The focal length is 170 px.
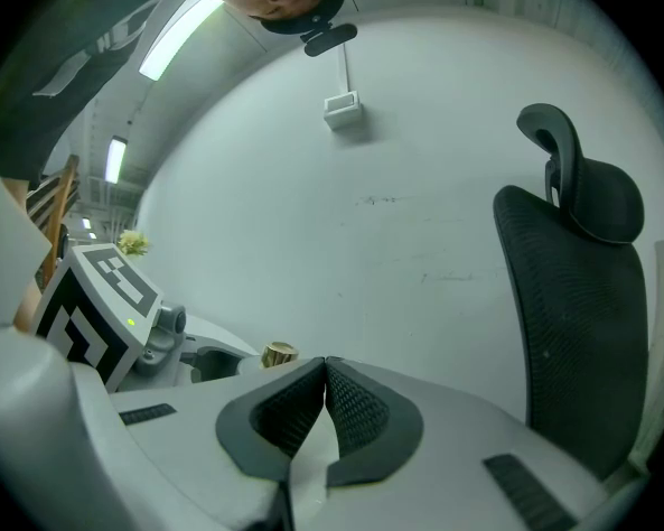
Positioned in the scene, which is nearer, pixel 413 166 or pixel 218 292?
pixel 413 166

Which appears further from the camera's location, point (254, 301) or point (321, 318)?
point (254, 301)

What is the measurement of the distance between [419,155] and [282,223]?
0.322 meters

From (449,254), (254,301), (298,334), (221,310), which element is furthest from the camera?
(221,310)

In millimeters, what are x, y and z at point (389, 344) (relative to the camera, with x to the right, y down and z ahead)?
(104, 143, 283)

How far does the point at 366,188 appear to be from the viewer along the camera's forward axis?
30.2cm

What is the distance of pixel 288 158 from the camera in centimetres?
38.2

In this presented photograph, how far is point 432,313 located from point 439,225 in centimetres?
14.5

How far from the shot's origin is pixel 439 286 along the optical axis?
24.9 cm

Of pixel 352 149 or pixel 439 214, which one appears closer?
pixel 439 214

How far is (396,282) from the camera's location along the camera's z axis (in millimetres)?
280

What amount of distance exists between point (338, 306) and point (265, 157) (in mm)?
450

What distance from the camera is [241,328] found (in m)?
0.445

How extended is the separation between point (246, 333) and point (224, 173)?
22.18 inches

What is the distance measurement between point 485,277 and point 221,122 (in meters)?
1.092

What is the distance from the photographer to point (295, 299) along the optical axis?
0.367 metres

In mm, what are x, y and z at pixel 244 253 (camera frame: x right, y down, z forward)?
(-247, -34, 445)

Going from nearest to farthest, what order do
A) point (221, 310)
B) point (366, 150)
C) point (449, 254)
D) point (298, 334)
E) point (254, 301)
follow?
1. point (449, 254)
2. point (366, 150)
3. point (298, 334)
4. point (254, 301)
5. point (221, 310)

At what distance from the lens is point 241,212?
459mm

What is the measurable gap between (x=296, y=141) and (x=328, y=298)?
0.396m

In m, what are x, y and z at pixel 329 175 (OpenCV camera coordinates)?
(-0.004, -0.191, 0.334)

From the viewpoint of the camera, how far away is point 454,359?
0.233 meters

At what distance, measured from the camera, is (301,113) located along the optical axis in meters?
0.367
